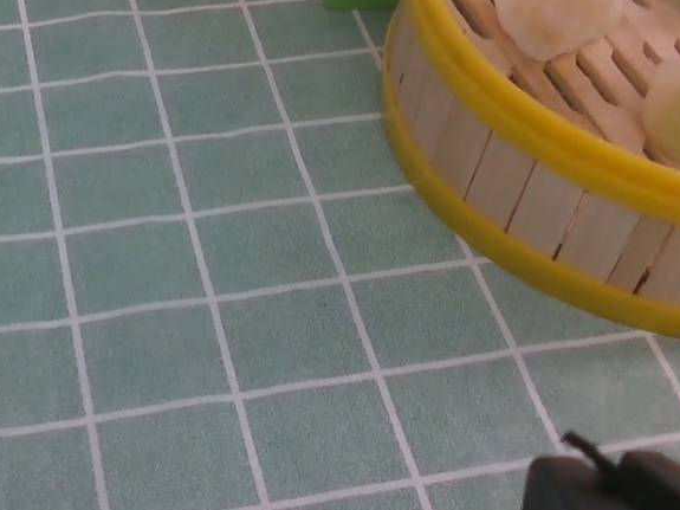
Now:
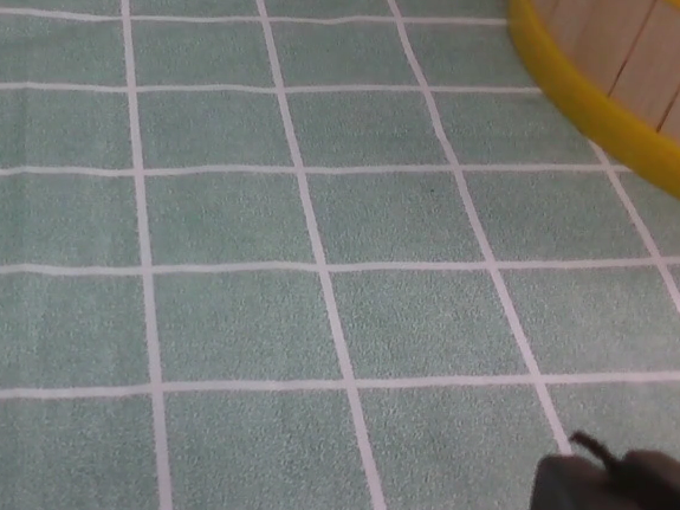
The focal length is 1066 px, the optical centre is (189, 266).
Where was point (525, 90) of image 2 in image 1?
[400, 188]
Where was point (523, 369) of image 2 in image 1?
[406, 473]
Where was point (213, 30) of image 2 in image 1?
[125, 158]
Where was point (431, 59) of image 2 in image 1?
[318, 165]
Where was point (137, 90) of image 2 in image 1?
[65, 233]
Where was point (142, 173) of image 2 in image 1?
[77, 321]
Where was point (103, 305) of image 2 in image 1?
[57, 460]
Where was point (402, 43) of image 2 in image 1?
[293, 150]
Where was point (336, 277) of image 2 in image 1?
[249, 404]
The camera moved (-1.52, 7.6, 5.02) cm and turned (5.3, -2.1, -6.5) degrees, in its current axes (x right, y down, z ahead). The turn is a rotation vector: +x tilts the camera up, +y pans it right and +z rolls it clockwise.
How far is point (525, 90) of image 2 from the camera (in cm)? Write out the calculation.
Match in image 1: (400, 188)
Lens distortion: small
Without the rotation = (400, 188) rotated by (-5.3, 2.1, 6.5) degrees = (442, 313)
Disparity in y = 313 - 90 = 223 px
Pixels from centre = 313 - 266 = 47 px
Depth = (focal length * move down - pixels from centre * move ahead) / disparity = (1066 * 7.6 - 47 * 5.02) / 223 = (8101.6 - 235.94) / 223 = 7865.66 / 223 = 35.3 cm
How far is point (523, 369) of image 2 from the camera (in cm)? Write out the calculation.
Match in image 1: (406, 473)
Lens distortion: small
Without the rotation = (406, 473) rotated by (-5.3, 2.1, 6.5) degrees = (421, 606)
Disparity in y = 606 - 369 = 237 px
Pixels from centre = 606 - 266 = 340 px
Depth = (focal length * move down - pixels from centre * move ahead) / disparity = (1066 * 7.6 - 340 * 5.02) / 237 = (8101.6 - 1706.8) / 237 = 6394.8 / 237 = 27.0 cm
